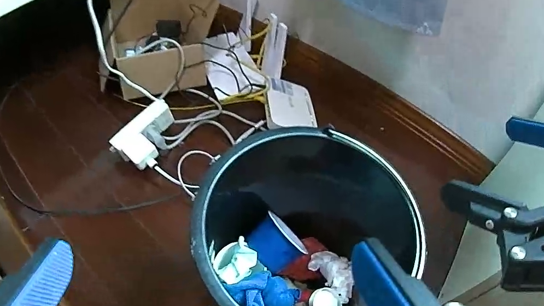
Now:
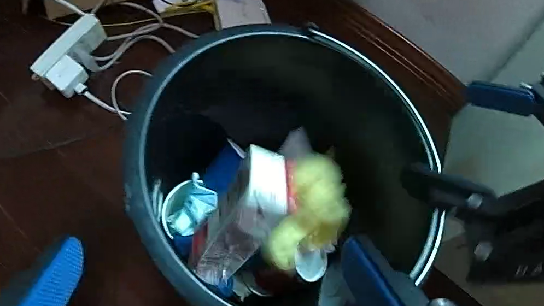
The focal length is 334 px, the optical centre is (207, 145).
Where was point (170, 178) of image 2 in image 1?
[222, 240]
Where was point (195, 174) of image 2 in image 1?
[241, 237]
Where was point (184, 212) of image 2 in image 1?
[231, 267]
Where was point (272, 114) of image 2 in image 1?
[305, 195]
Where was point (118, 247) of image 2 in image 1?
[175, 293]
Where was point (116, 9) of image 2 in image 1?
[181, 94]
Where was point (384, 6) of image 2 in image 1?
[413, 91]
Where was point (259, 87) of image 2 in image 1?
[294, 172]
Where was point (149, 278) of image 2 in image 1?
out of view
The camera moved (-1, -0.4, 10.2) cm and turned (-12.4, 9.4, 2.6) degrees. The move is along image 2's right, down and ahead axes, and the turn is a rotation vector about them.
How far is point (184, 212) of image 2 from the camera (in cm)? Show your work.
Match in image 1: (231, 267)
Lens distortion: too large to triangulate
Estimated depth ≈ 33.7 cm
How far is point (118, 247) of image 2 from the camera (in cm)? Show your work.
Match in image 1: (175, 293)
Lens distortion: too large to triangulate
Estimated depth ≈ 39.8 cm
